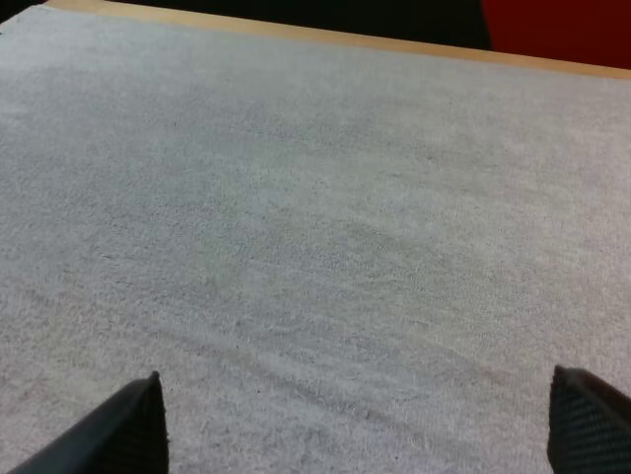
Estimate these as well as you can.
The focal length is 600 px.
- Which has the larger distance to the camera, point <449, 16> or point <355, 276>? Return JSON.
- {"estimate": "point <449, 16>"}
- which is nearer, point <143, 99> or point <66, 422>
Return JSON.
- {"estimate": "point <66, 422>"}
- Quick one: how much further out is point <29, 165> than point <132, 256>? I need it in centimetres. Return JSON.
- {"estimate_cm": 9.7}
- distance point <66, 422> and point <449, 16>
I need it in centimetres. Return JSON.
- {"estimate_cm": 84.9}
- please estimate depth for point <32, 240>
I need it in centimetres. Return JSON.
- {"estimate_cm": 48.6}
